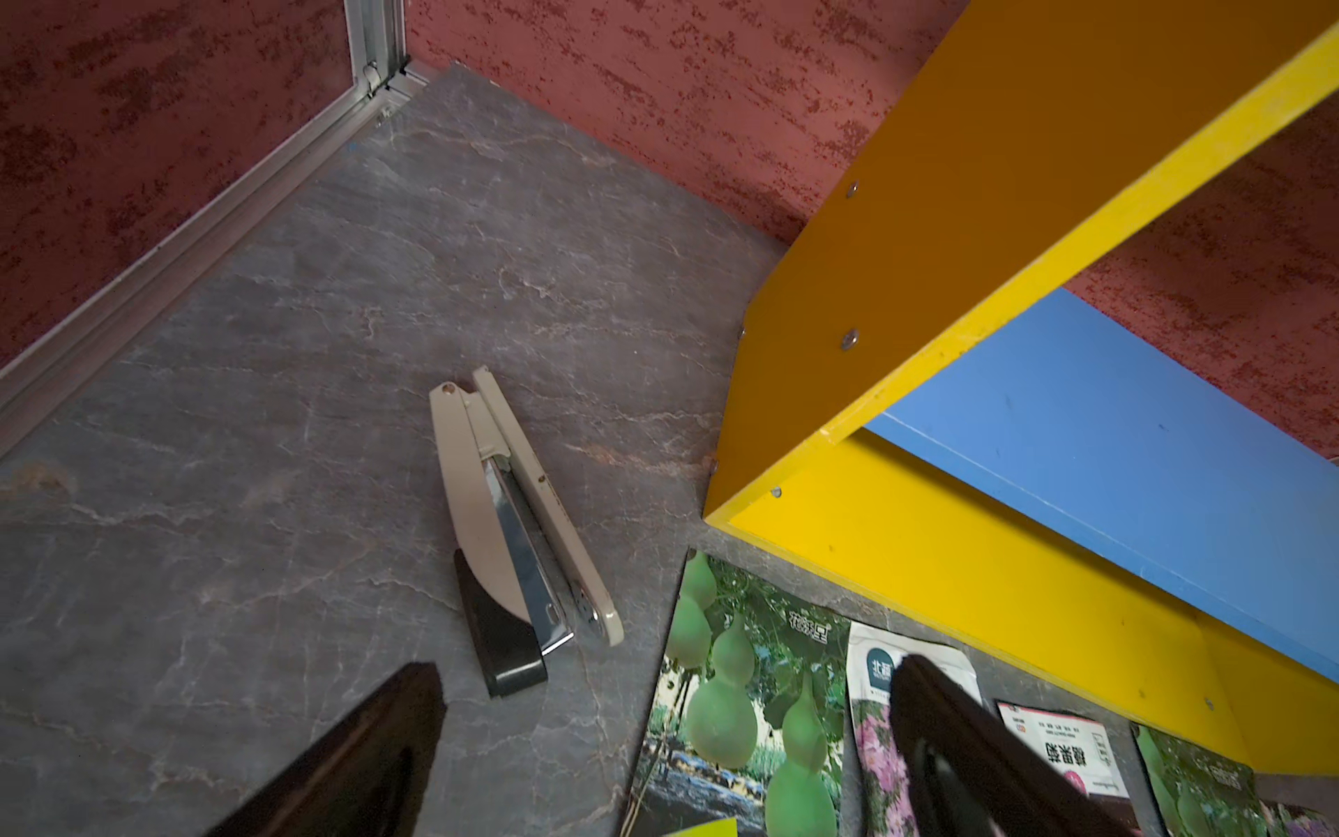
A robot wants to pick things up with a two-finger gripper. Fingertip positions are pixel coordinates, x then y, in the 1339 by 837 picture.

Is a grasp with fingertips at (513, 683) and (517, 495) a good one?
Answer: No

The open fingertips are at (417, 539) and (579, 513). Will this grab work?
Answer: Yes

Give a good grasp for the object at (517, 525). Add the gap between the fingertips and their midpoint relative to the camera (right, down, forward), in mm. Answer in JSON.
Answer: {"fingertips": [[425, 575], [571, 513]], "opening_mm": 75, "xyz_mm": [-82, 60, 240]}

